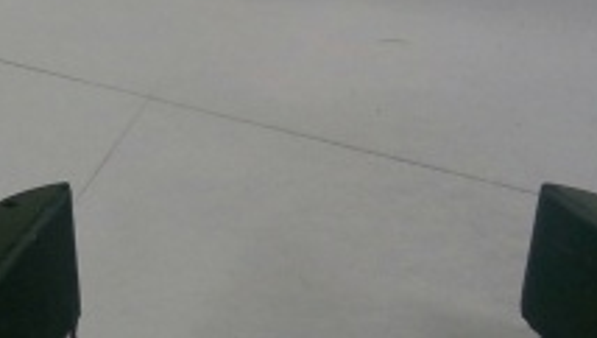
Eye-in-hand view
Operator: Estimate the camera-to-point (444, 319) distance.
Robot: 4.9 inches
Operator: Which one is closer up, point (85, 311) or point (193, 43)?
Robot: Point (85, 311)
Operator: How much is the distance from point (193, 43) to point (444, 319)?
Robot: 4.2 inches
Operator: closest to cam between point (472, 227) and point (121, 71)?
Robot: Point (472, 227)
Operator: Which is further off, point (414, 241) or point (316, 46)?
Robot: Point (316, 46)
